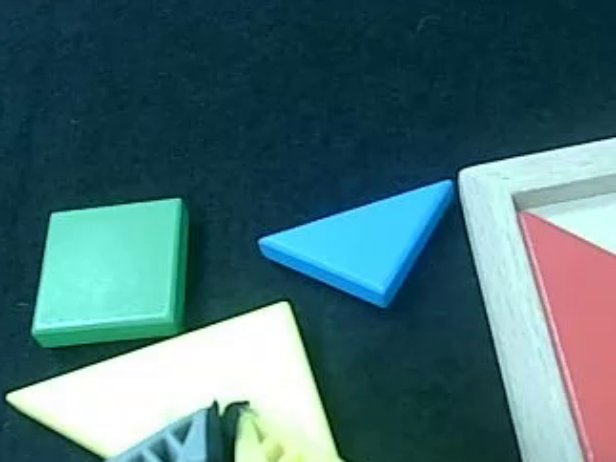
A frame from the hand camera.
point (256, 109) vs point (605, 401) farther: Point (256, 109).
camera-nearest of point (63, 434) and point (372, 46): Point (63, 434).
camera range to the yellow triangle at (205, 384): 18.1 cm.
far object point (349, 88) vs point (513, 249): Point (349, 88).
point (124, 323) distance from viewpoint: 19.2 cm.
